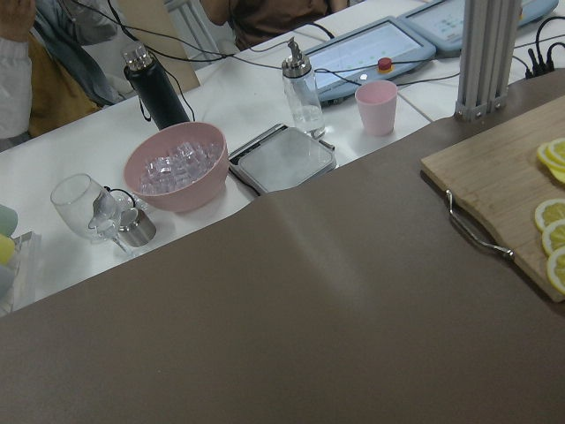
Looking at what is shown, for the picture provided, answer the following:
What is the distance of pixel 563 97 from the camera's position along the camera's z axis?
1.842ft

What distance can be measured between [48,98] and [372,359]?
4.076 feet

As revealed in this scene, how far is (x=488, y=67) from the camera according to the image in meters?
0.54

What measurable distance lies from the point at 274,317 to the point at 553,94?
50.8cm

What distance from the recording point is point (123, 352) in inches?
19.24

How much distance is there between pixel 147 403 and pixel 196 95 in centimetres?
78.8

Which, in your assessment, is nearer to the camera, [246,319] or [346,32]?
[246,319]

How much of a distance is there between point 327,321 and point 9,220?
61.5 cm

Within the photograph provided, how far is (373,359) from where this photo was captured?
415 mm

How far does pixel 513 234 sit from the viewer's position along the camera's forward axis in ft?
1.47

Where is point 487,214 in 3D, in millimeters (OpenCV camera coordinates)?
(235, 0, 470)

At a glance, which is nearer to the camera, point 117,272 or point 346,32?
point 117,272

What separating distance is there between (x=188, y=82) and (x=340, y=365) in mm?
858

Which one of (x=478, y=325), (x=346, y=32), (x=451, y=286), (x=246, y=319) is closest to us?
(x=478, y=325)

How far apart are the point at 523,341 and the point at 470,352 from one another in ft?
0.17

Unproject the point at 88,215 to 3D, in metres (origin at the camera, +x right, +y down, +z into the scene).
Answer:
(-0.274, 0.001, 0.579)

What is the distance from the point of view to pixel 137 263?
57.3 centimetres

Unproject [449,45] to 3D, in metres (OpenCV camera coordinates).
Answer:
(0.353, -0.357, 0.867)

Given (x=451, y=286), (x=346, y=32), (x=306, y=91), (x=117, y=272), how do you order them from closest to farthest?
(x=451, y=286), (x=117, y=272), (x=306, y=91), (x=346, y=32)

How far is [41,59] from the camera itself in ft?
3.89

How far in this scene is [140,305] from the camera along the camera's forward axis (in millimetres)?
527

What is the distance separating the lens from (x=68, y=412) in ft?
1.50

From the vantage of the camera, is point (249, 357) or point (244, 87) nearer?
point (249, 357)
